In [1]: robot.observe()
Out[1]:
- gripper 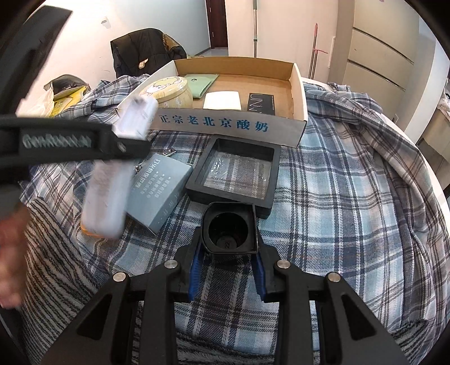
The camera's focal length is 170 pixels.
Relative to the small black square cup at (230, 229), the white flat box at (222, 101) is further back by 8.7cm.
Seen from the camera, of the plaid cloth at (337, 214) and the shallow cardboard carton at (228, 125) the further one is the shallow cardboard carton.
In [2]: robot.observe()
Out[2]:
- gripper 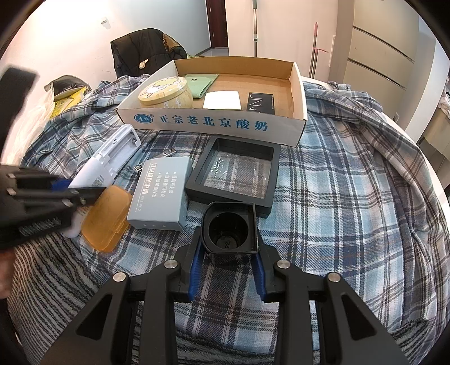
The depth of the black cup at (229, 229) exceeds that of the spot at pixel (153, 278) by 4.5cm.
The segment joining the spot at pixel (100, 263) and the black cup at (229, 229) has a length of 11.9cm.
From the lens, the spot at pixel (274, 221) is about 13.3cm away.
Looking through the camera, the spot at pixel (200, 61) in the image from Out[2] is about 26.7cm away.
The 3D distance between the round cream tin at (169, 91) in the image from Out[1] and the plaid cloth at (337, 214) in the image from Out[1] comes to 22.1cm.
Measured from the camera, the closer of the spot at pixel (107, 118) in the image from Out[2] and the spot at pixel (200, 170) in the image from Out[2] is the spot at pixel (200, 170) in the image from Out[2].
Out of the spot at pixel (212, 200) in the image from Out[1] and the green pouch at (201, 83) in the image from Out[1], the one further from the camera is the green pouch at (201, 83) in the image from Out[1].
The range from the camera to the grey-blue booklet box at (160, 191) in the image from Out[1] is 13.2cm.
